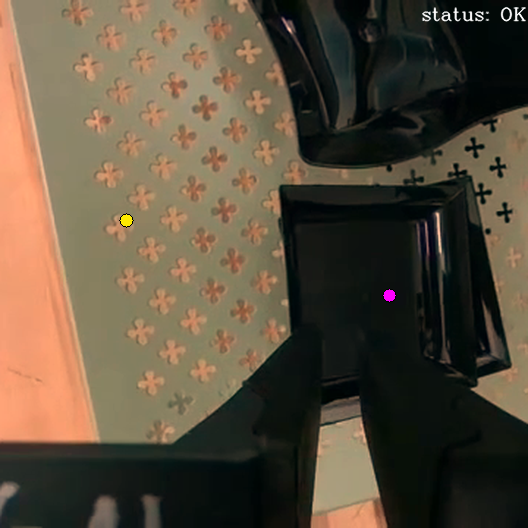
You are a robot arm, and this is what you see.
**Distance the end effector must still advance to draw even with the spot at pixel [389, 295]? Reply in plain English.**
0.030 m more.

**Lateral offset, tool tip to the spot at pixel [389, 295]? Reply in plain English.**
0.014 m to the right or so.

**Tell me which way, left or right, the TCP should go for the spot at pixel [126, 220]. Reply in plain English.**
Left!

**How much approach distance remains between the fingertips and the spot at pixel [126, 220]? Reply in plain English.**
Roughly 0.041 m ahead of the tips.

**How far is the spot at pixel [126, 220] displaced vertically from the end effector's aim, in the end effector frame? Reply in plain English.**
0.021 m up in the tool frame.

